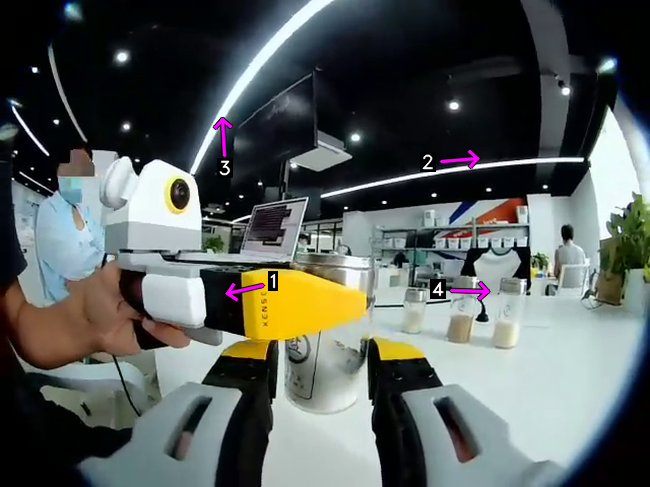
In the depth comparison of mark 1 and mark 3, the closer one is mark 1.
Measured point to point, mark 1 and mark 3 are 2.9 m apart.
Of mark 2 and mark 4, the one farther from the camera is mark 2.
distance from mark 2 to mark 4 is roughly 3.6 m
